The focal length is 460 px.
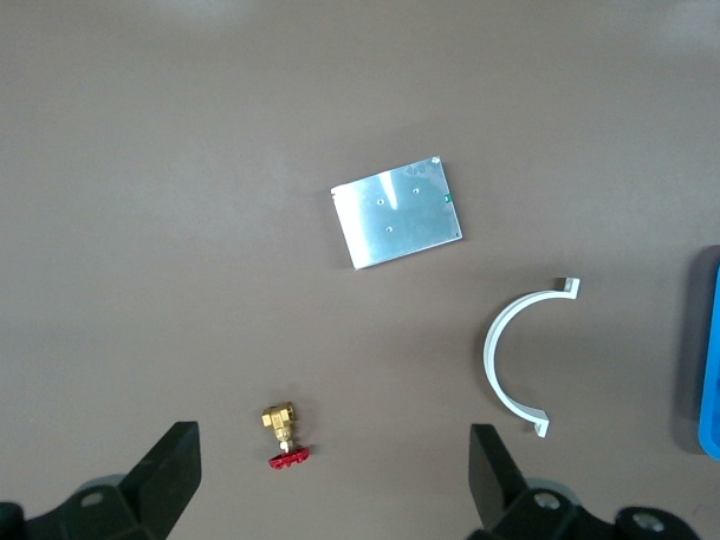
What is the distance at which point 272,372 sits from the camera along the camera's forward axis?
591mm

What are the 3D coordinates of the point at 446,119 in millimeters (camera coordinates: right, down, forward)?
(105, -182, 555)

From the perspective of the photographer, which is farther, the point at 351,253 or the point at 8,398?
the point at 8,398

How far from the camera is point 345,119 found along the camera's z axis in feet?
1.840

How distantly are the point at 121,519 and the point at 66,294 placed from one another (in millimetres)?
595

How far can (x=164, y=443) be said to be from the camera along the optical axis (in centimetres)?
13.3

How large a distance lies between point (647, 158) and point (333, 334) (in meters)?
0.438

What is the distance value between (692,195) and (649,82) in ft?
0.477

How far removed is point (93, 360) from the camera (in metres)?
0.600

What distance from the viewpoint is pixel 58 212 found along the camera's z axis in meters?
0.586

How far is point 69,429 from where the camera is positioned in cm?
60.9

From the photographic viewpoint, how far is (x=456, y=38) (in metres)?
0.547

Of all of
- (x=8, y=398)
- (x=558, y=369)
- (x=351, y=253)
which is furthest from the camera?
(x=8, y=398)

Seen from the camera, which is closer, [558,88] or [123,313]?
[558,88]

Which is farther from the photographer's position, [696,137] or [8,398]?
[8,398]

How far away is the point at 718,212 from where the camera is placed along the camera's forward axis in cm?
54.7

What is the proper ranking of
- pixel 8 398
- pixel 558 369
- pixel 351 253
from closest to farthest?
pixel 351 253 < pixel 558 369 < pixel 8 398

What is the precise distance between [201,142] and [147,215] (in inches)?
4.57

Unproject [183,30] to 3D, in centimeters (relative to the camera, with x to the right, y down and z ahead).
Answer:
(-21.5, -29.4, 56.1)

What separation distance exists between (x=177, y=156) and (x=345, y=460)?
44.4 cm

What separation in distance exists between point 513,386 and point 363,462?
21.7 cm

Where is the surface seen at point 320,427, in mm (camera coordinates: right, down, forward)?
(-51, 205, 593)

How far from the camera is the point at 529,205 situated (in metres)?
0.558
